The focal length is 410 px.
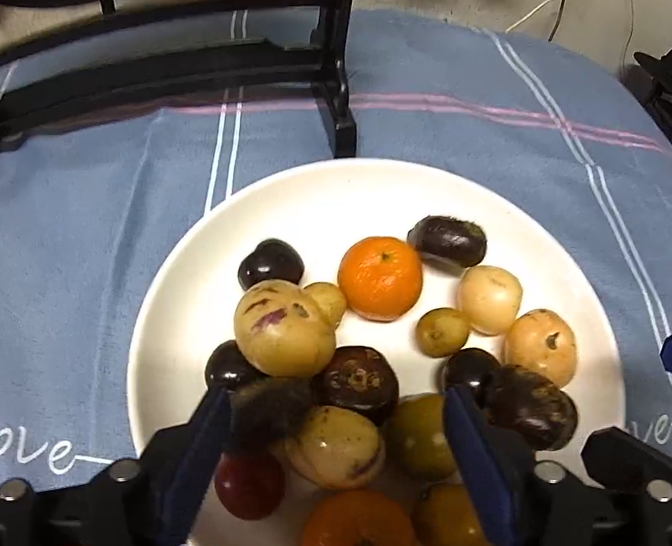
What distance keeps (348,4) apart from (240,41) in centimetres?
9.0

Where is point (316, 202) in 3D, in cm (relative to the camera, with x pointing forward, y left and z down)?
(24.3, 1.2, -4.2)

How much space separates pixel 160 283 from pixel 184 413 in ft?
0.213

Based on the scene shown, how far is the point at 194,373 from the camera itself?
0.624 feet

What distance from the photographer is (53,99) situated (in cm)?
26.1

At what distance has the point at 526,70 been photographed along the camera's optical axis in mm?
385

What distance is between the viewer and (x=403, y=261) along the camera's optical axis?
202mm

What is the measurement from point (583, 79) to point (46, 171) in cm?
58.9

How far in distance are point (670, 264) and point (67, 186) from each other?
0.493 m

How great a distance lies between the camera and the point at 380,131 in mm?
313

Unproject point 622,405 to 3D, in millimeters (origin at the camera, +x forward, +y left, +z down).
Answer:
(173, -155, 70)

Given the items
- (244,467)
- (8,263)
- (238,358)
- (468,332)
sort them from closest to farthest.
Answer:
(244,467) < (238,358) < (468,332) < (8,263)

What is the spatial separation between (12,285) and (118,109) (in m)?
0.188

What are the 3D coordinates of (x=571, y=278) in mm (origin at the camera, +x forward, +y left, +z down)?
(220, -144, 3)

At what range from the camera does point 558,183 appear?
0.293m

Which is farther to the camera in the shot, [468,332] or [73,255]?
[73,255]

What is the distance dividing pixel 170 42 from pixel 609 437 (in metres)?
0.487

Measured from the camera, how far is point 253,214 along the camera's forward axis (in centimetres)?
22.8

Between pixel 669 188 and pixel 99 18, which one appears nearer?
pixel 99 18

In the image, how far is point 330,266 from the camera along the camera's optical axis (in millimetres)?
236

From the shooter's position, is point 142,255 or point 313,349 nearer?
point 313,349

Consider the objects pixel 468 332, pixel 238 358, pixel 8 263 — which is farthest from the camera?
pixel 8 263

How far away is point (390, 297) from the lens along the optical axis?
0.202m
